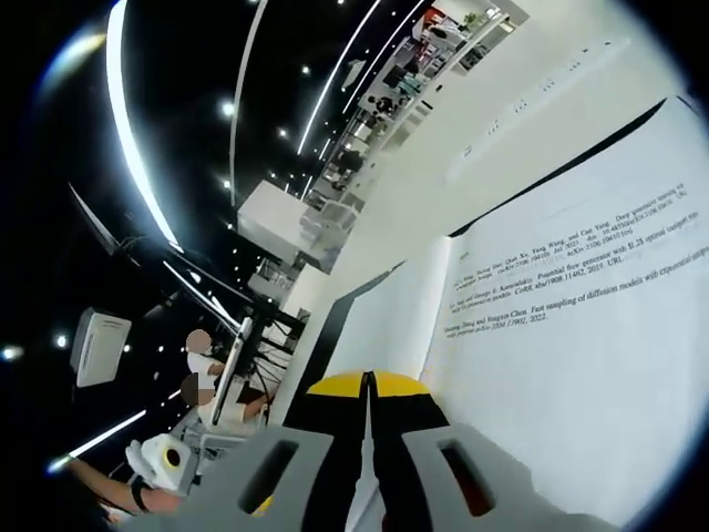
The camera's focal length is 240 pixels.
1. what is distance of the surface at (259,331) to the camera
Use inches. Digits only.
20.8
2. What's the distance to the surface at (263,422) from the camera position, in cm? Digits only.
125.6
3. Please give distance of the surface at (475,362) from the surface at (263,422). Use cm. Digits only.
171.6
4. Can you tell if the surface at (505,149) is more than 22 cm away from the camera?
No.
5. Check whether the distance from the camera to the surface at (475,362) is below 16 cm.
Yes.
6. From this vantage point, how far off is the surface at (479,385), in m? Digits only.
0.072
